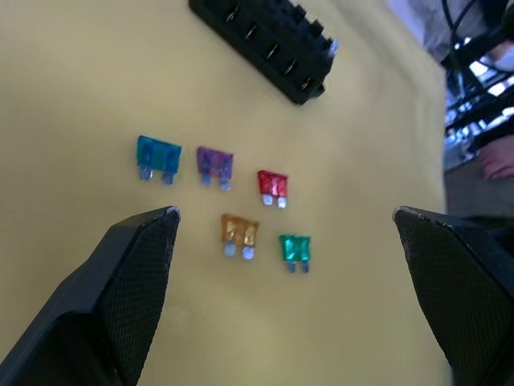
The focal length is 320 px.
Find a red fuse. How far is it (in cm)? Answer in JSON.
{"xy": [271, 182], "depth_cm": 17.0}
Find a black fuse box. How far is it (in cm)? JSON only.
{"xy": [270, 31], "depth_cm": 19.2}
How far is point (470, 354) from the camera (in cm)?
6.6
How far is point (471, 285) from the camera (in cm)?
6.6
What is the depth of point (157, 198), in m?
0.128
